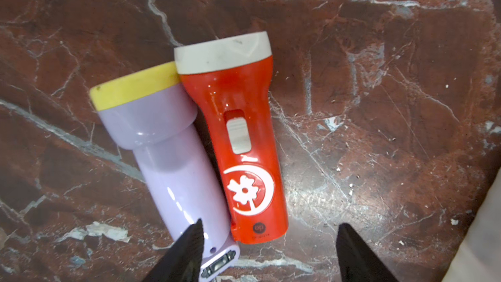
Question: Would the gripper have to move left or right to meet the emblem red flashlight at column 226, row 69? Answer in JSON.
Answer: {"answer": "left"}

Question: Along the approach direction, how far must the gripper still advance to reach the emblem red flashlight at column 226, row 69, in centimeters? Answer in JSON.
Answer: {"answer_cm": 3.1}

